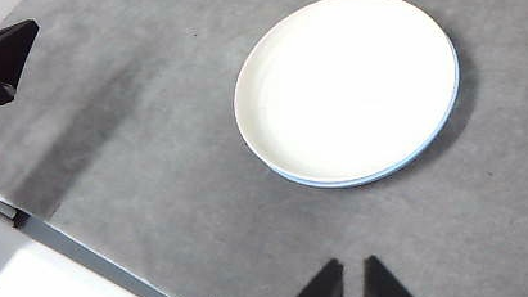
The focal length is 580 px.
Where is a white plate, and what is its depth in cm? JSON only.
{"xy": [344, 84], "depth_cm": 53.8}
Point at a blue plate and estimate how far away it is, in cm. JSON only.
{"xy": [371, 176], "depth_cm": 45.9}
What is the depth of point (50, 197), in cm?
58.6
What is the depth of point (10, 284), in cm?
53.9
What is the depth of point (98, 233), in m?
0.54
